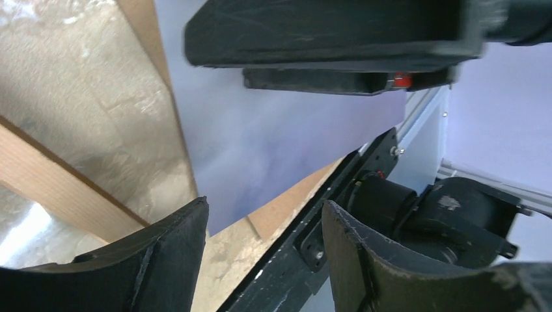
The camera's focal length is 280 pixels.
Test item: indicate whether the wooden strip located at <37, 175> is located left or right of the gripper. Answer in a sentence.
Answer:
To bring the tool in line with the wooden strip located at <37, 175>, nudge it left.
